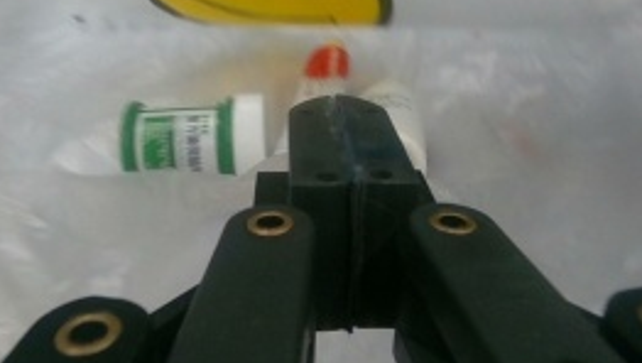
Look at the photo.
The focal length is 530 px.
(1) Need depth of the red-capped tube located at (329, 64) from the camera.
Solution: It's about 27.8 cm away.
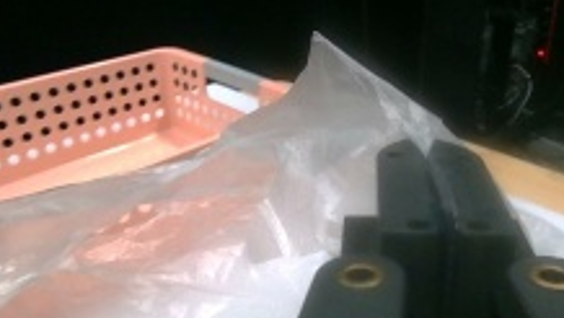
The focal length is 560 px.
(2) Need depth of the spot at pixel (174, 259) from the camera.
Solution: It's about 36.1 cm away.
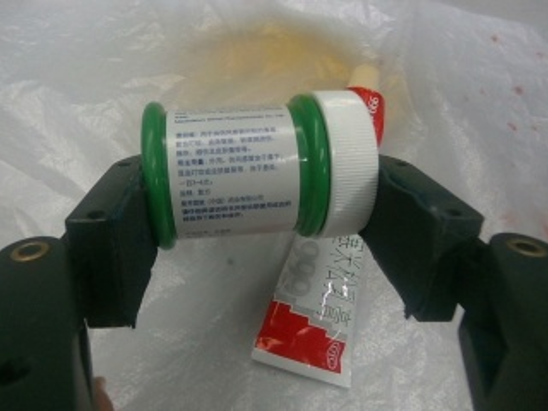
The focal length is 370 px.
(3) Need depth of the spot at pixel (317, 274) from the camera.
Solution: It's about 14.0 cm away.
